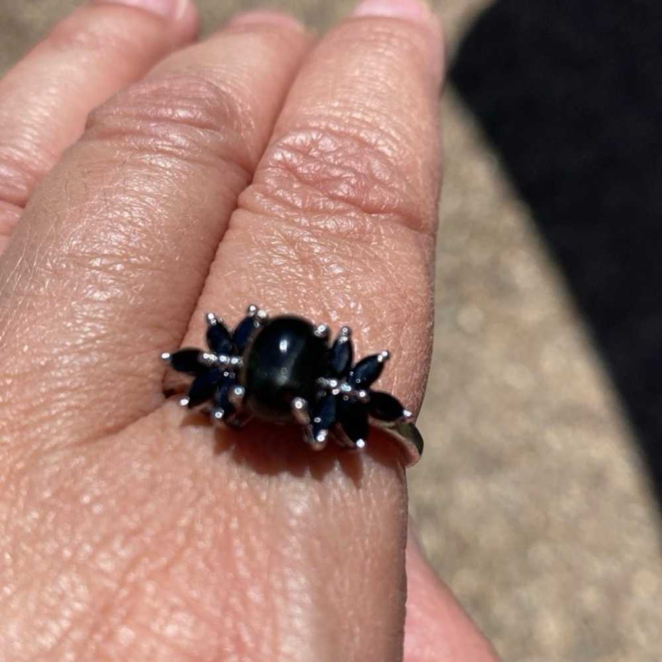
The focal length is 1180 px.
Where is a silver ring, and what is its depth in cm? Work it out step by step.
Pixel: (294, 382)
Opposite edges: (165, 352), (411, 418)
Apparent size = sqrt((411 - 165)^2 + (418 - 352)^2) = 255 px
Real size ≈ 2.5 cm
Depth = focal length * real size / apparent size = 1180 * 2.5 / 255 = 11.6 cm
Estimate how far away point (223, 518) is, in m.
0.116
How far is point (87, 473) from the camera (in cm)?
11.7
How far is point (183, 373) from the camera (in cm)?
11.9
